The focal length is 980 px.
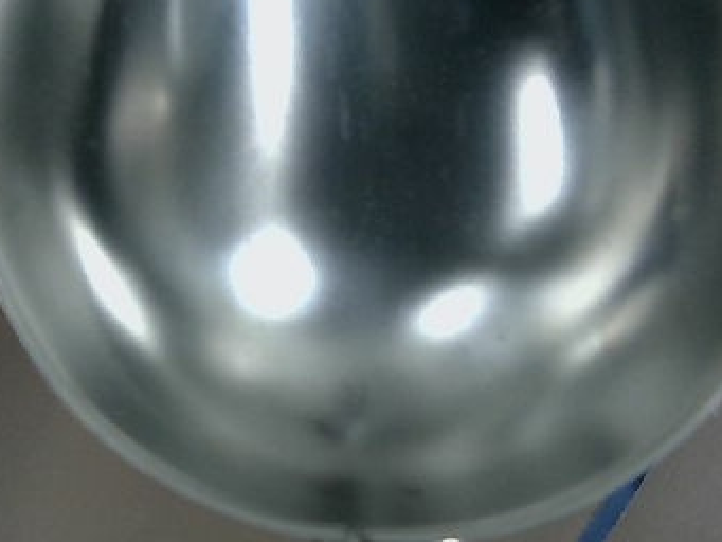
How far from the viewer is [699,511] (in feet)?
1.24

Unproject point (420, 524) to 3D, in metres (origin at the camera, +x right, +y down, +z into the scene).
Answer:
(0.007, 0.028, 0.108)

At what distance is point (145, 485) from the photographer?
0.33m

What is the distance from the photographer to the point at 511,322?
11.8 centimetres

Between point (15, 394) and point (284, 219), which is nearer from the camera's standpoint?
point (284, 219)

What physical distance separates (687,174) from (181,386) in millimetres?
66

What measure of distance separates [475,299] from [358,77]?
0.104ft

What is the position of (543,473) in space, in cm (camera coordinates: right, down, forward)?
(2.2, 2.4, 11.7)

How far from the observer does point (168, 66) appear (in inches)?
4.87

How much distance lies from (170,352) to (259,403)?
0.040 feet

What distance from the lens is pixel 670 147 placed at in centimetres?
12.4

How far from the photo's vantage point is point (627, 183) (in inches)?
4.79

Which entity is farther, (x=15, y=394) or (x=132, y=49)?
(x=15, y=394)

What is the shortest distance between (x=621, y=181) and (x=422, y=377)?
3.4cm

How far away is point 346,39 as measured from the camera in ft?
0.41

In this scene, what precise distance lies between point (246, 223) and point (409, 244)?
20 millimetres

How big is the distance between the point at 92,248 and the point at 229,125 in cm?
2.3

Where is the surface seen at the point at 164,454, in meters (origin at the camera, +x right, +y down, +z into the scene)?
(-0.024, 0.022, 0.116)

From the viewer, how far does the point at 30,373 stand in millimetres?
314

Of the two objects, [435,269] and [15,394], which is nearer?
[435,269]

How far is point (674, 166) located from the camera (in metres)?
0.12
